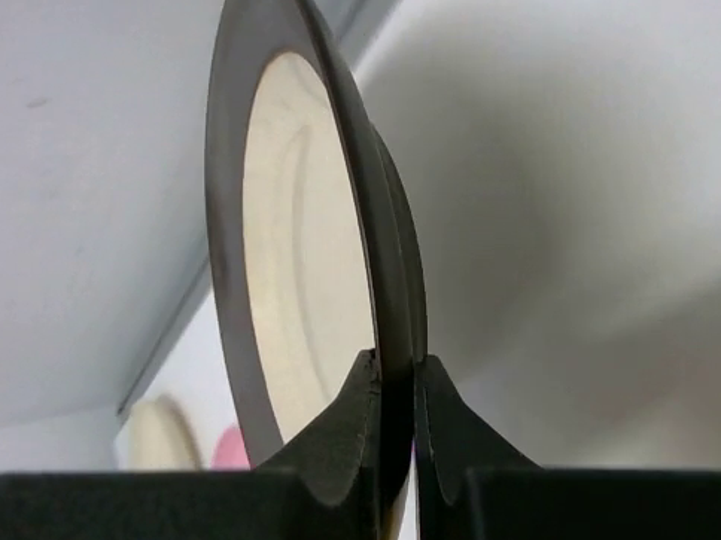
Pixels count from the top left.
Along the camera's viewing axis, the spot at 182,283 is 65.9 cm out.
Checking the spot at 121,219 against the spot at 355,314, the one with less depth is the spot at 355,314.
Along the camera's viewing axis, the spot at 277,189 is 24.7 cm out.
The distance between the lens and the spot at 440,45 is 28.6 cm.
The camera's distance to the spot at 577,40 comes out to 22.2 cm.
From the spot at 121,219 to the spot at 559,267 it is 41.5 cm.
